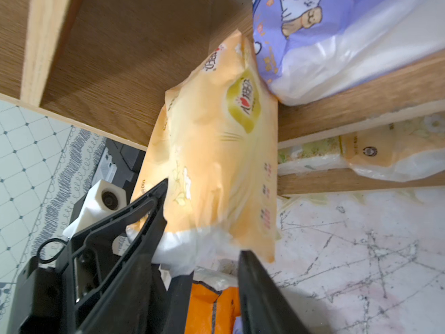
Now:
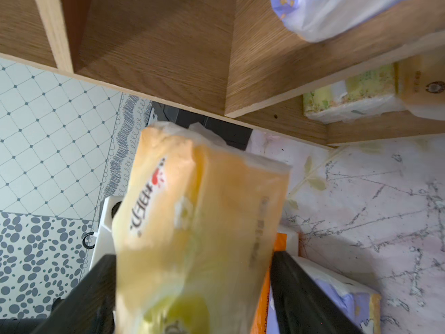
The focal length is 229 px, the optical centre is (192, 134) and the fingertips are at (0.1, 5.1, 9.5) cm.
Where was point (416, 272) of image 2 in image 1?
[366, 321]
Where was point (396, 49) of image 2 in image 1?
[361, 121]
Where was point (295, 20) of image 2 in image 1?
[281, 86]
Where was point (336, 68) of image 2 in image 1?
[310, 131]
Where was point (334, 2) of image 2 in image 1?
[323, 78]
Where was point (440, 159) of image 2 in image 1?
[374, 211]
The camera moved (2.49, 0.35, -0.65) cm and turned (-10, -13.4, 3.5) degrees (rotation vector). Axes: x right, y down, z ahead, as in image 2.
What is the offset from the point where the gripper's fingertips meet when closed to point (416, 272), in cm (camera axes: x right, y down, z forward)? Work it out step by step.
Same point in image 1: (366, 321)
Lens distortion: small
Corrected for the turn = (366, 321) rotated by (10, 13.4, -3.5) degrees = (450, 283)
Shift in x = 450 - 416 = 34 px
Pixels from centre = 450 - 192 = 258 px
Depth = (focal length · move right - pixels from centre · move ahead) / shift = (229 · 2.49 - 258 · (-0.65)) / 34 = (570.21 - (-167.7)) / 34 = 737.91 / 34 = 21.7 cm
Right of the camera ≈ 21.4 cm
Down from the camera ≈ 12.3 cm
Offset = (right, down, depth) - fingertips = (21.4, 12.3, 21.7) - (0.1, 5.1, 9.5) = (21.3, 7.2, 12.2) cm
Between the fingers? no
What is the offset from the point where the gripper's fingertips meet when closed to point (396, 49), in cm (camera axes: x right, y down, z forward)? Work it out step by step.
Same point in image 1: (361, 121)
Lens distortion: small
Corrected for the turn = (361, 121) rotated by (10, 13.4, -3.5) degrees = (469, 56)
Shift in x = 469 - 396 = 73 px
Pixels from centre = 469 - 192 = 277 px
Depth = (focal length · move right - pixels from centre · move ahead) / shift = (229 · 2.49 - 277 · (-0.65)) / 73 = (570.21 - (-180.05)) / 73 = 750.26 / 73 = 10.3 cm
Right of the camera ≈ 9.2 cm
Down from the camera ≈ -3.6 cm
Offset = (right, down, depth) - fingertips = (9.2, -3.6, 10.3) - (0.1, 5.1, 9.5) = (9.1, -8.7, 0.8) cm
Between the fingers? no
